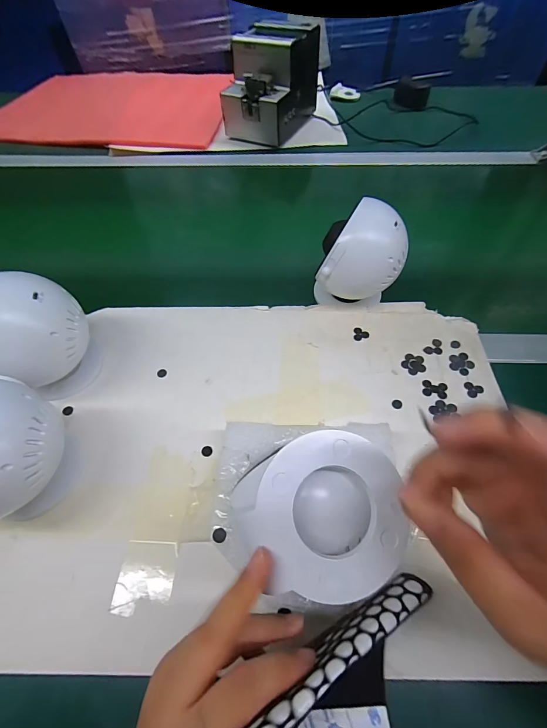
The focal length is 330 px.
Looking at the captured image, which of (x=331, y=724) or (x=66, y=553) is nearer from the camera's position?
(x=331, y=724)

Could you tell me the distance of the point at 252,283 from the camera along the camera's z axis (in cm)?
130.3

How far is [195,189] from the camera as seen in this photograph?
1119 millimetres

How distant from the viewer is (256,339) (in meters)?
0.393

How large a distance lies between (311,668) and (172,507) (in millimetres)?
181

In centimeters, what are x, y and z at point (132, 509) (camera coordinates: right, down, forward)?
(-12.8, 13.1, 30.2)

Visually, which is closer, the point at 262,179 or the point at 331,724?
the point at 331,724

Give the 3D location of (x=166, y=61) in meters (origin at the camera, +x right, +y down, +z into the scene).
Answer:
(-0.282, -0.799, 0.882)

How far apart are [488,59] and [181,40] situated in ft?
2.712

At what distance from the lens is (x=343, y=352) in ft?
1.266

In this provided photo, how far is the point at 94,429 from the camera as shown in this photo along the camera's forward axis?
0.341m

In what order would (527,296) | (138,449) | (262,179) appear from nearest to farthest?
(138,449), (262,179), (527,296)

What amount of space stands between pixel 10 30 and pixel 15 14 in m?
0.061

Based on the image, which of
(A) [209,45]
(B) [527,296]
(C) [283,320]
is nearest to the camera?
(C) [283,320]

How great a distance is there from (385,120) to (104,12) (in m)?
0.739

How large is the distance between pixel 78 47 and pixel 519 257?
1.226 meters

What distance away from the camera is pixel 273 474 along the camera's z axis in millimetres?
182

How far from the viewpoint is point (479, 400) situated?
1.146 feet

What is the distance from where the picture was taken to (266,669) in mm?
152

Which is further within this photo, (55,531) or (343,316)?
(343,316)

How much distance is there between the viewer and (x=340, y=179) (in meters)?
1.153

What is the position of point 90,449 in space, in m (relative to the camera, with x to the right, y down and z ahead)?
(-0.180, 0.084, 0.328)

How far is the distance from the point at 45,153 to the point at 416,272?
3.936ft
